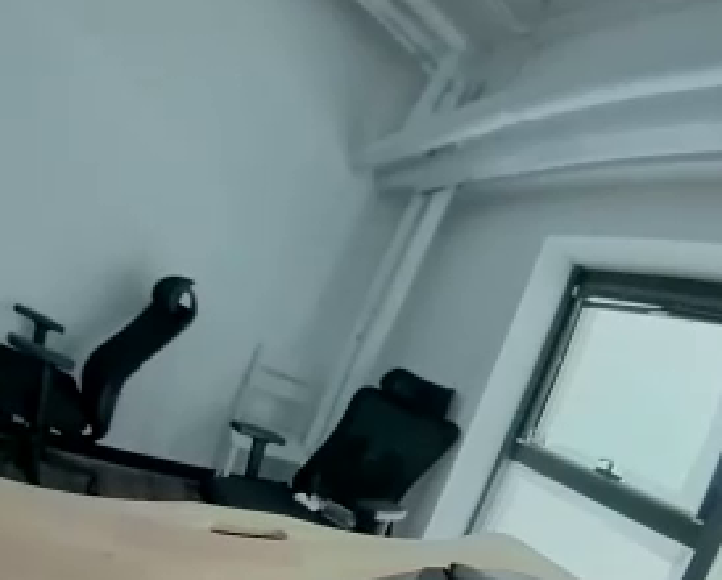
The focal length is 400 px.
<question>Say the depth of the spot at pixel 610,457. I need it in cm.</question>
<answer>Around 130.4 centimeters.</answer>
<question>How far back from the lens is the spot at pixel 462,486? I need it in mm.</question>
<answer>Around 1545 millimeters.</answer>
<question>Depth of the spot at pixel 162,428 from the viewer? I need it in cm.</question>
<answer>Around 199.8 centimeters.</answer>
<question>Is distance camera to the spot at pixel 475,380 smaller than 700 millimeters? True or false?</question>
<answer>False.</answer>
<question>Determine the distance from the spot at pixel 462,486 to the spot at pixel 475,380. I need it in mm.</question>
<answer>Around 475 millimeters.</answer>
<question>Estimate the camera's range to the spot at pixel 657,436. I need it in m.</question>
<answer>Around 1.187 meters.</answer>
